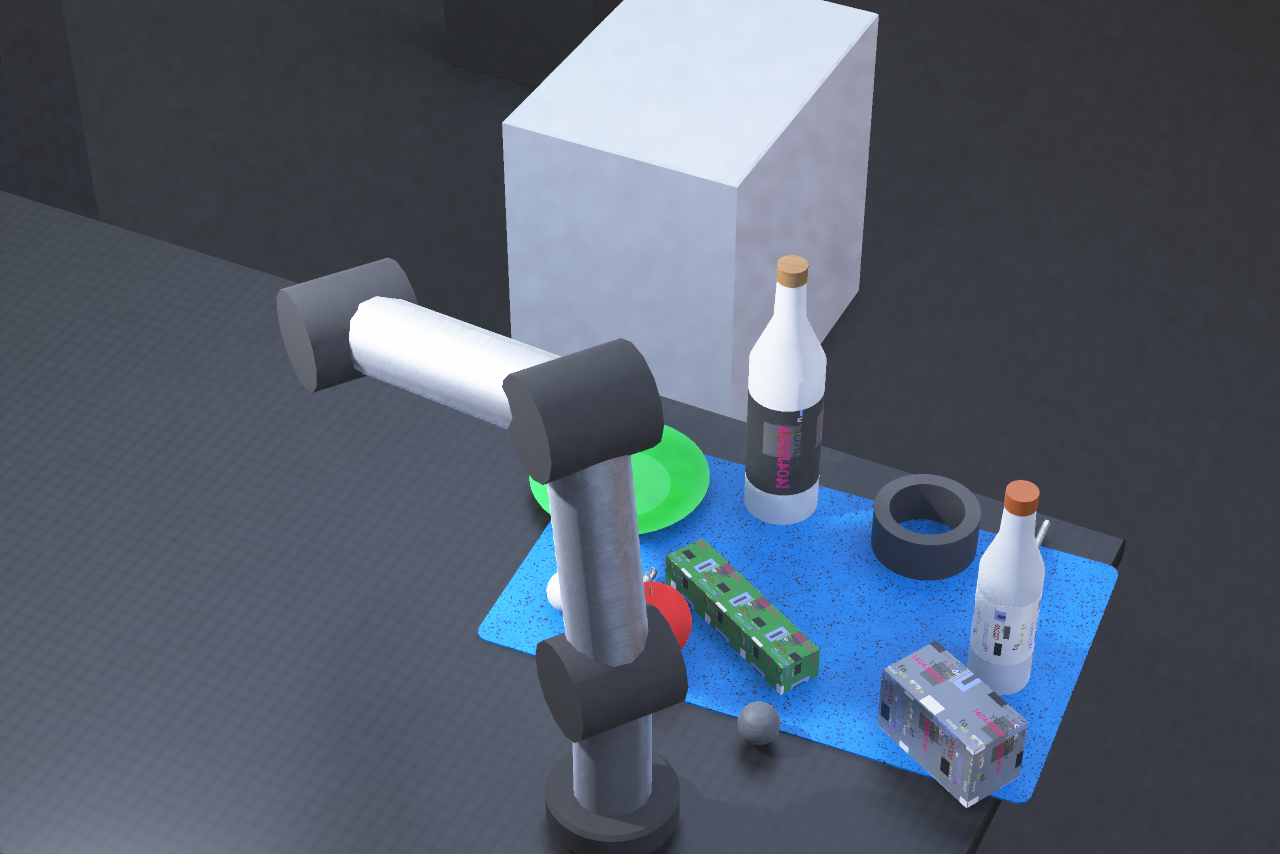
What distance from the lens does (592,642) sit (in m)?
2.000

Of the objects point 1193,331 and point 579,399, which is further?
point 1193,331

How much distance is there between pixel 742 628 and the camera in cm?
229.8

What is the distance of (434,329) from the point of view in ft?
6.521

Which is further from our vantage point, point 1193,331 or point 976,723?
point 1193,331

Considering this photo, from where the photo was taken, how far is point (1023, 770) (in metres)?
2.209

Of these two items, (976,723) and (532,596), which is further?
(532,596)

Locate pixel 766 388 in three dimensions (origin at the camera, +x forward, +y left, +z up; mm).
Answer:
(2360, -124, 38)

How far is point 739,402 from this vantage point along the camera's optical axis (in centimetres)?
384.3

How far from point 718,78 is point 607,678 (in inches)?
75.47

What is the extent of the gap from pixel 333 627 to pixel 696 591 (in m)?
0.356

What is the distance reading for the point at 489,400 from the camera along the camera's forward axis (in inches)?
76.41

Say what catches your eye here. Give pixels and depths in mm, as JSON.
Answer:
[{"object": "box", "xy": [742, 616], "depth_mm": 2311}]

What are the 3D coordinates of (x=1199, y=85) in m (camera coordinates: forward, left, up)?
(4.810, -1.116, 0.681)

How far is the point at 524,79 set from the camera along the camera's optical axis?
15.746 feet

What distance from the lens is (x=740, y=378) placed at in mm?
3813

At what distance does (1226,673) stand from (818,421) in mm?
1398

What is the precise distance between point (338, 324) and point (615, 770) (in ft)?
1.482
